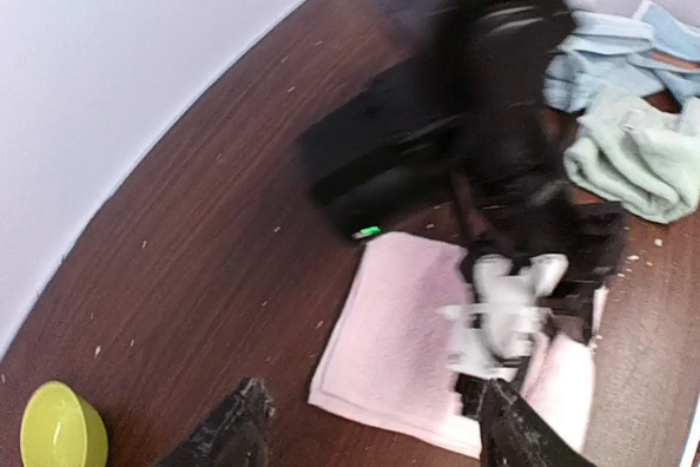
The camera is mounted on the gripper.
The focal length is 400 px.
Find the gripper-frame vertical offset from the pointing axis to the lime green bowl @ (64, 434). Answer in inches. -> 9.9 inches down
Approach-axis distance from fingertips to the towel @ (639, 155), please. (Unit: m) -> ~0.236 meters
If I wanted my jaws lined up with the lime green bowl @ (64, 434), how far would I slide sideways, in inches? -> 12.4 inches to the left
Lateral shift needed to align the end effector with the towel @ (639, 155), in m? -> 0.248 meters to the right
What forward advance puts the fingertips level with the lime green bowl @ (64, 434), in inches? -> ~3.3 inches
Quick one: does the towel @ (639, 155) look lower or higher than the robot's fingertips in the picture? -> higher
